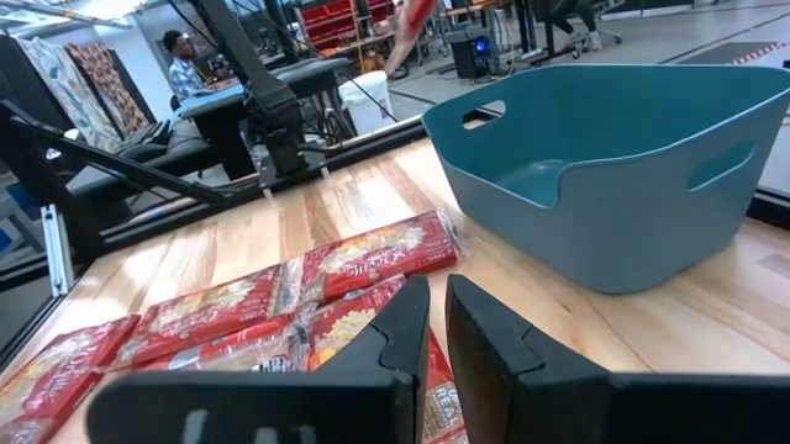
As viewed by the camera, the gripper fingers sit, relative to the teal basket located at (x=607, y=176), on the left.
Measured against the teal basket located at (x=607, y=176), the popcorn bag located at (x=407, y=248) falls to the left in the image.
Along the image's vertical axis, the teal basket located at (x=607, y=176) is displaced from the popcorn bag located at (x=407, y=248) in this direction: up.
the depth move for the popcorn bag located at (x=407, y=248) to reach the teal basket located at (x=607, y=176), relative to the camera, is closer
